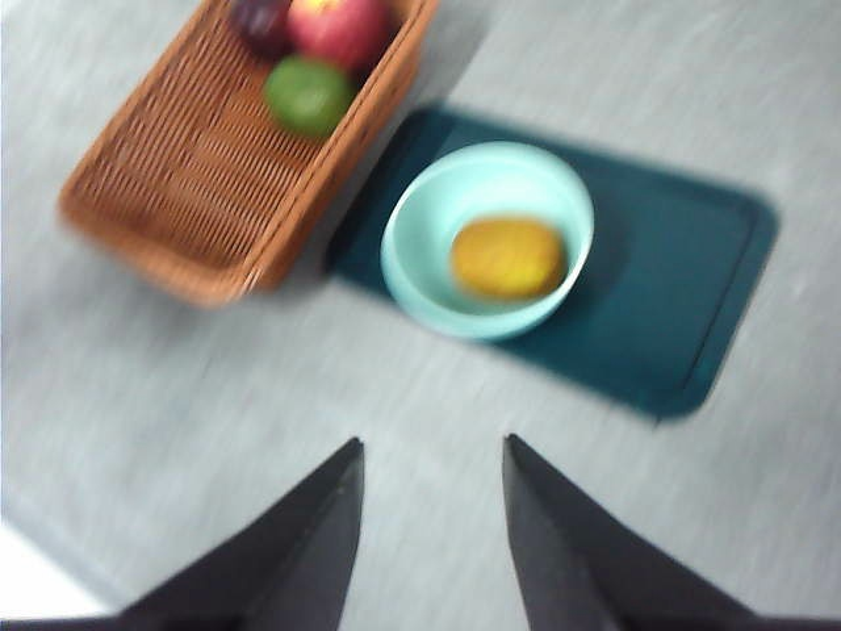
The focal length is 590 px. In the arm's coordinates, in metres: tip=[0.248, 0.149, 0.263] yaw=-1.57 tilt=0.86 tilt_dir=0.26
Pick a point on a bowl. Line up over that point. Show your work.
Bowl: at (489, 178)
Where the gripper would land: (550, 549)
Offset right in the image ≈ -0.017 m
Offset up in the image ≈ 0.217 m
Image right, in the arm's axes = (cos(yaw), sin(yaw)) = (cos(-1.57), sin(-1.57)) = (0.001, -1.000)
Image up, in the arm's axes = (-sin(yaw), cos(yaw)) = (1.000, 0.001)
Move = offset right × image right + offset up × image up = -0.017 × (0.001, -1.000) + 0.217 × (1.000, 0.001) = (0.217, 0.017) m
Target = tip + move = (0.248, 0.149) + (0.217, 0.017) = (0.465, 0.166) m
Length of the move = √(0.217² + 0.017²) = 0.218 m
Lined up already (within 0.02 m)? 0.218 ≥ 0.02, so no
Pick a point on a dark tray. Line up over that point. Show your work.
Dark tray: at (644, 327)
Where the gripper would land: (550, 549)
Offset right in the image ≈ 0.066 m
Offset up in the image ≈ 0.124 m
Image right, in the arm's axes = (cos(yaw), sin(yaw)) = (cos(-1.57), sin(-1.57)) = (0.001, -1.000)
Image up, in the arm's axes = (-sin(yaw), cos(yaw)) = (1.000, 0.001)
Move = offset right × image right + offset up × image up = 0.066 × (0.001, -1.000) + 0.124 × (1.000, 0.001) = (0.124, -0.066) m
Target = tip + move = (0.248, 0.149) + (0.124, -0.066) = (0.372, 0.083) m
Length of the move = √(0.124² + (-0.066)²) = 0.140 m
Lined up already (within 0.02 m)? 0.140 ≥ 0.02, so no
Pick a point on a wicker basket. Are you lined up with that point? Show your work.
Wicker basket: at (191, 187)
Where the gripper would land: (550, 549)
Offset right in the image ≈ -0.259 m
Offset up in the image ≈ 0.268 m
Image right, in the arm's axes = (cos(yaw), sin(yaw)) = (cos(-1.57), sin(-1.57)) = (0.001, -1.000)
Image up, in the arm's axes = (-sin(yaw), cos(yaw)) = (1.000, 0.001)
Move = offset right × image right + offset up × image up = -0.259 × (0.001, -1.000) + 0.268 × (1.000, 0.001) = (0.268, 0.259) m
Target = tip + move = (0.248, 0.149) + (0.268, 0.259) = (0.516, 0.408) m
Length of the move = √(0.268² + 0.259²) = 0.373 m
Lined up (within 0.02 m)? 0.373 ≥ 0.02, so no
